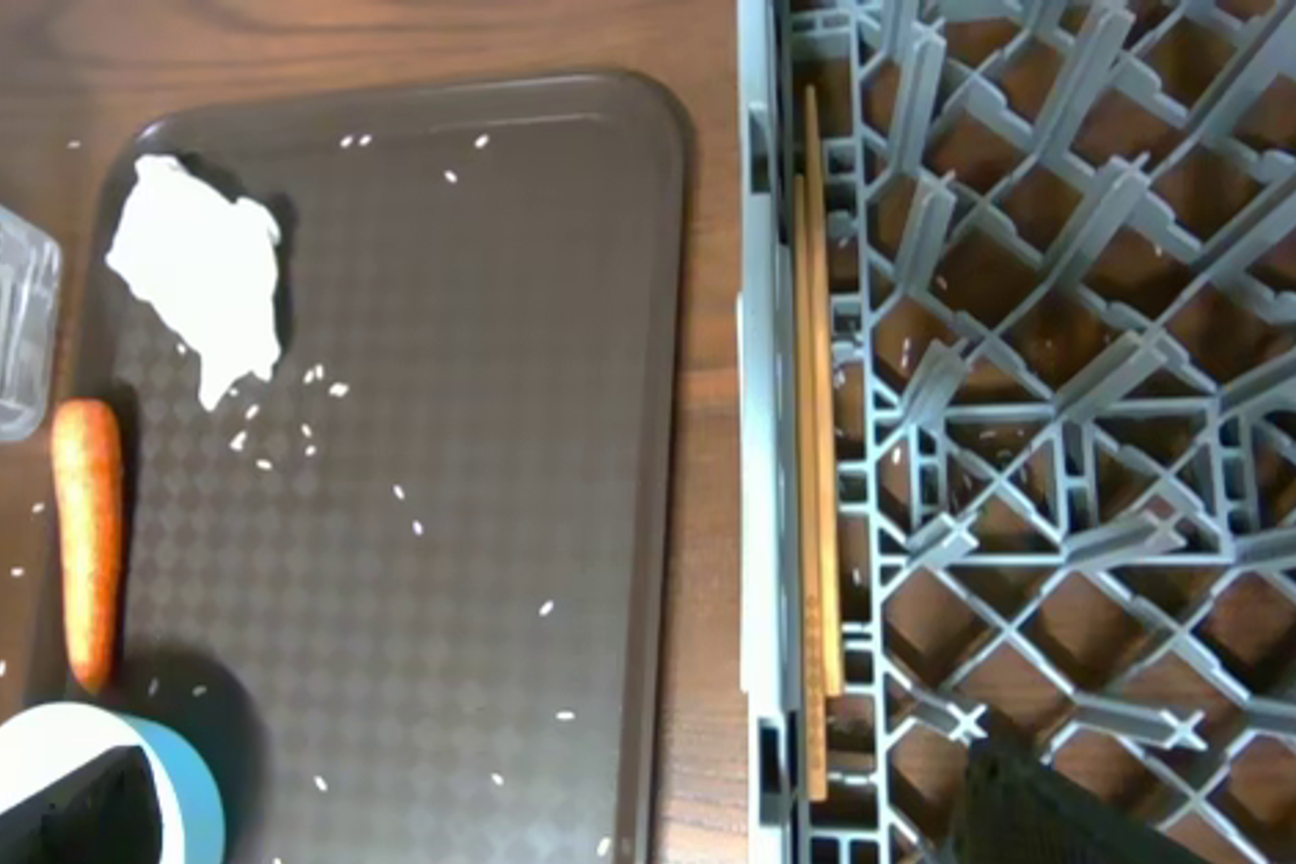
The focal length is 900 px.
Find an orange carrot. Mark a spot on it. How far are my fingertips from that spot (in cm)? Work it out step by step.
Where the fingertips would meet: pixel (562, 819), depth ≈ 9.5 cm
Orange carrot: pixel (86, 430), depth ≈ 41.6 cm
Ahead = object depth - fingertip depth = 41.6 - 9.5 = 32.1 cm
Right of the fingertips ≈ -22.3 cm
Down from the fingertips ≈ -6.3 cm
Straight-line distance = √(ahead² + right² + down²) = √(32.1² + (-22.3)² + (-6.3)²) = 39.6 cm
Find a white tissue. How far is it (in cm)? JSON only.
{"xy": [191, 257], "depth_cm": 43.7}
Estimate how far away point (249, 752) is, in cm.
39.3
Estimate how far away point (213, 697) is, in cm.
40.2
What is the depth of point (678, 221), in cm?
38.2
